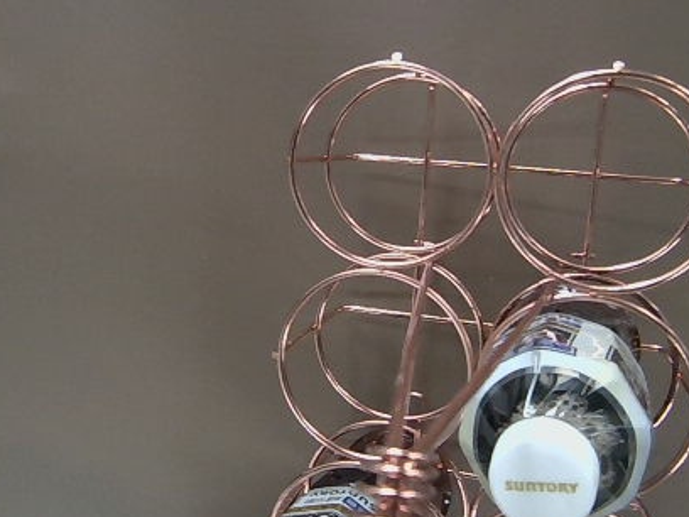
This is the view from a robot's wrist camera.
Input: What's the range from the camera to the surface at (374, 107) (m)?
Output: 0.456 m
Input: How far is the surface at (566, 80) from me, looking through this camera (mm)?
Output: 439 mm
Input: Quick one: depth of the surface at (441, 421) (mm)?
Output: 309 mm
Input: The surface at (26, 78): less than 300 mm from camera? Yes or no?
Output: no
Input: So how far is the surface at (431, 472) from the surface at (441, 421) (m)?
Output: 0.020 m
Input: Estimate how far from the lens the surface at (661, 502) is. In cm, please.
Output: 46.1 cm
